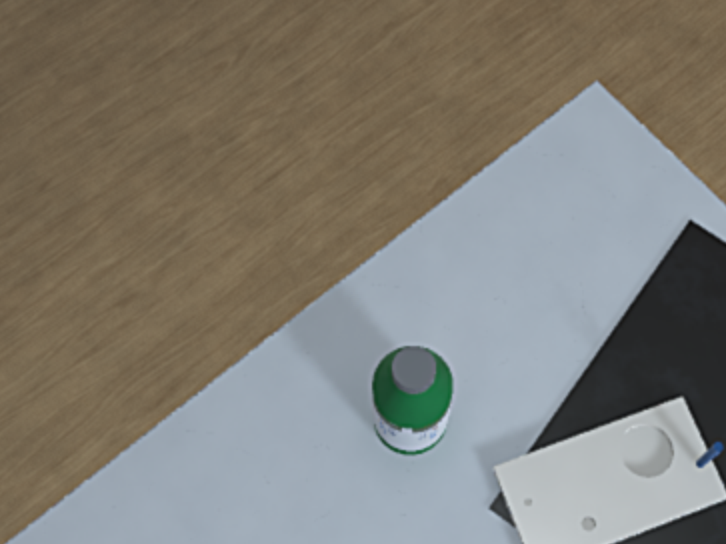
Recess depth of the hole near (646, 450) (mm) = 7
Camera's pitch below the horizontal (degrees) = 69
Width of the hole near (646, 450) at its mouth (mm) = 42
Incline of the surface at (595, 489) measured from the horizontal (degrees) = 0
